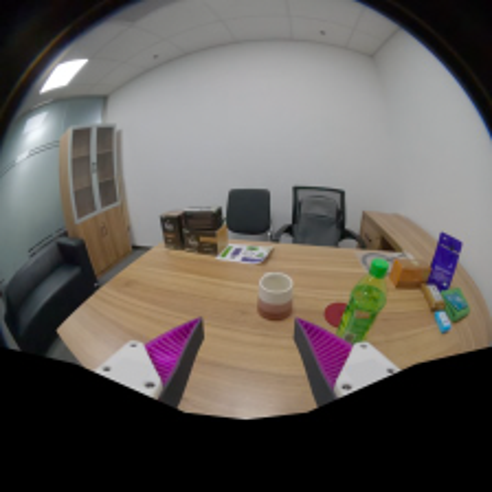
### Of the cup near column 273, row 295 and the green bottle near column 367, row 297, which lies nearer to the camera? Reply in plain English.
The green bottle, by the look of it.

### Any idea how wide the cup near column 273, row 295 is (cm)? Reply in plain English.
6.5 cm wide.

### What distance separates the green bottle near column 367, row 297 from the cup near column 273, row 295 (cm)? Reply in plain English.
It's about 19.6 cm.

